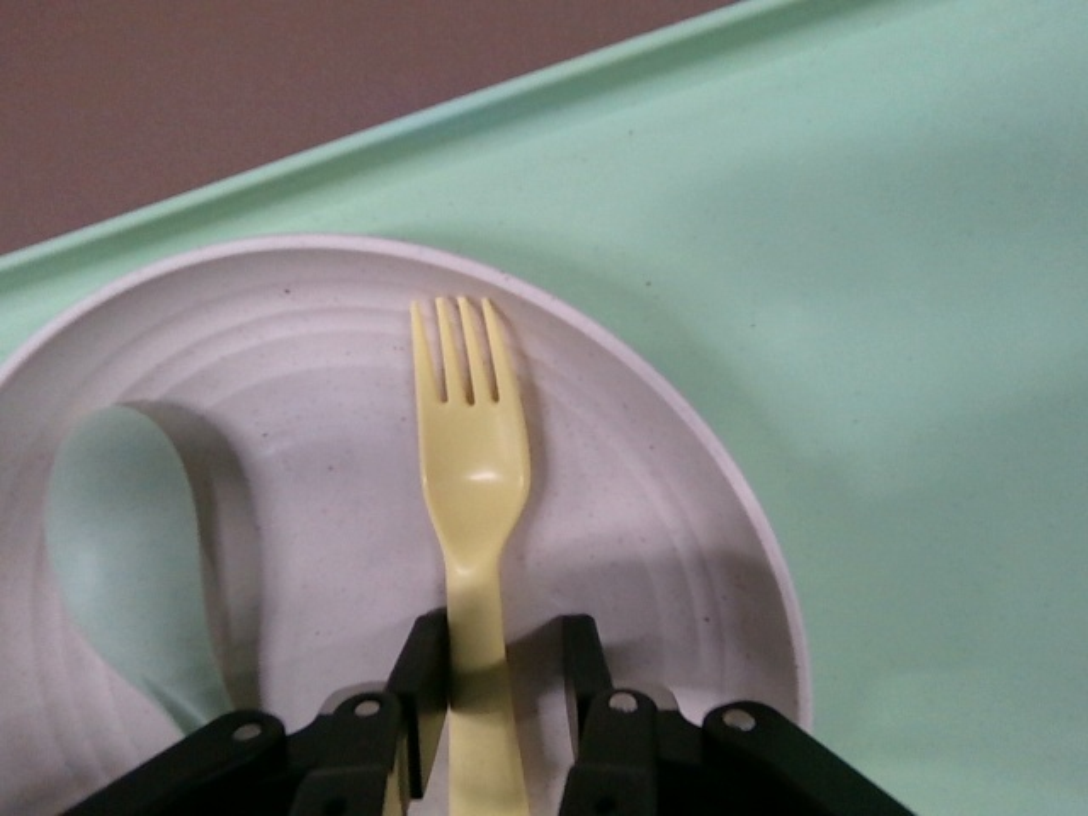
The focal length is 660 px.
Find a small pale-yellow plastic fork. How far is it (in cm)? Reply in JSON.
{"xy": [473, 441], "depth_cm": 13.8}
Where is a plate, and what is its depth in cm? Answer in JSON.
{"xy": [266, 347], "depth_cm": 14.2}
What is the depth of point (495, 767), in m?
0.141
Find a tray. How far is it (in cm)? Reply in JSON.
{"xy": [818, 204], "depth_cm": 14.0}
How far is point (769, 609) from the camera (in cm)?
13.5
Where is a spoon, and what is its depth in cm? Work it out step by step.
Location: (123, 539)
Edges: (100, 410), (153, 700)
Size in pixels = √((153 - 100)² + (700 - 410)²) = 295 px
True size ≈ 6.6 cm
Distance from the camera = focal length · true size / size in pixels = 660 · 6.6 / 295 = 14.8 cm
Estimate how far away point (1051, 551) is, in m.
0.144
